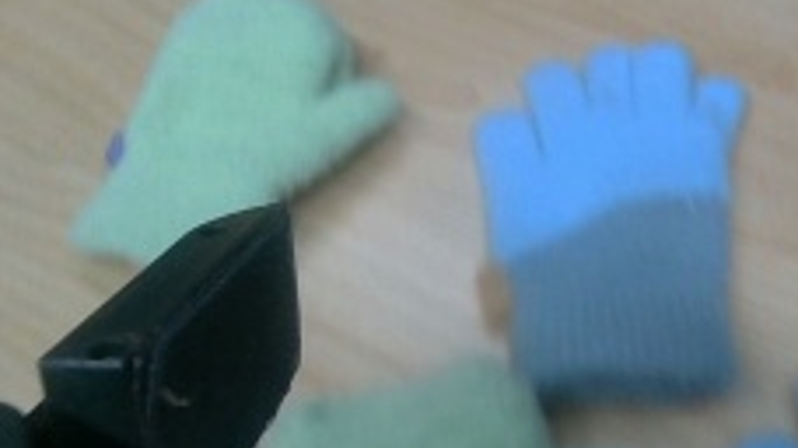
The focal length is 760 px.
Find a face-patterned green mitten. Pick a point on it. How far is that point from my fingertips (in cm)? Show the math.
Where the fingertips would meet: pixel (576, 257), depth ≈ 11.2 cm
Face-patterned green mitten: pixel (257, 110), depth ≈ 23.8 cm
Ahead = object depth - fingertip depth = 23.8 - 11.2 = 12.6 cm
Right of the fingertips ≈ -9.0 cm
Down from the fingertips ≈ -3.9 cm
Distance = √(ahead² + right² + down²) = √(12.6² + (-9.0)² + (-3.9)²) = 16.0 cm
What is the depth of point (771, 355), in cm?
21.0
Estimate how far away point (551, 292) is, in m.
0.21
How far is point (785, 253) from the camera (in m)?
0.23
